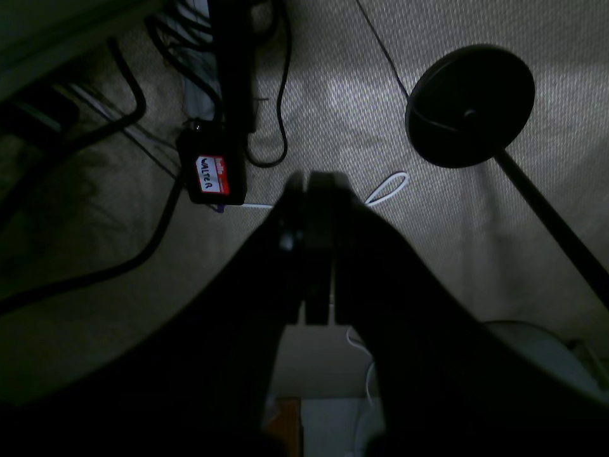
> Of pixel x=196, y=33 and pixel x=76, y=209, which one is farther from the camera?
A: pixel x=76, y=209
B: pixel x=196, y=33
A
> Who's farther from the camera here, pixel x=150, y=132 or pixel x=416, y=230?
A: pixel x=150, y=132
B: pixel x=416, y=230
B
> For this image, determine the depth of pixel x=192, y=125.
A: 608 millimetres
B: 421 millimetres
A
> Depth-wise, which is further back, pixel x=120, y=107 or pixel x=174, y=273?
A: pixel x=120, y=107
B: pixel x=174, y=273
B
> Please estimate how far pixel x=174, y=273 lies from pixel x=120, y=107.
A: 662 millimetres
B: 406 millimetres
B
